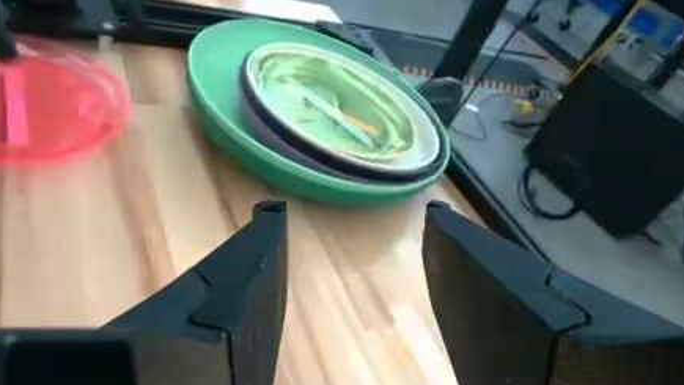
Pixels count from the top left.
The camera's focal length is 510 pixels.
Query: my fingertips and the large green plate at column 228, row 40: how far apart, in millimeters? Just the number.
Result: 398
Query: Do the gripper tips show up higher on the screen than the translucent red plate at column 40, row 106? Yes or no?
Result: no
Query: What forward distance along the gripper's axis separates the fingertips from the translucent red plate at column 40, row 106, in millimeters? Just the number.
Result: 270
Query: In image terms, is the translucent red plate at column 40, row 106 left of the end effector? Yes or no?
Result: yes
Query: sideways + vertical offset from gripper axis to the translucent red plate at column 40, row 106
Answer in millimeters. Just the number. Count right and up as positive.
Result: (-218, -57)
